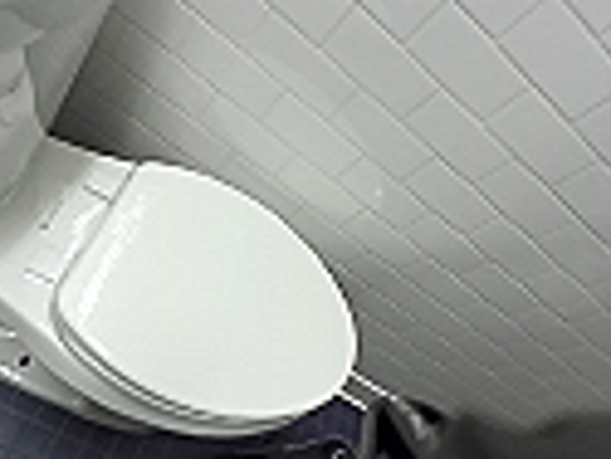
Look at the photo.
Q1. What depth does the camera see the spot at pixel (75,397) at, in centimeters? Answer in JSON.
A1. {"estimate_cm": 82.3}

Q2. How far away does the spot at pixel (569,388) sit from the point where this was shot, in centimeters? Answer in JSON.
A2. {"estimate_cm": 93.6}

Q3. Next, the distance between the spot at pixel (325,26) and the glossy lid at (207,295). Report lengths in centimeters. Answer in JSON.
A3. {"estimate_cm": 38.9}

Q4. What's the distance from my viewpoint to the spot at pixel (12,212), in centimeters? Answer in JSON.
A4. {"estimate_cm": 57.7}

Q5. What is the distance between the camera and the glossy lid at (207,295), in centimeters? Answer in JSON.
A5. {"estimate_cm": 61.5}

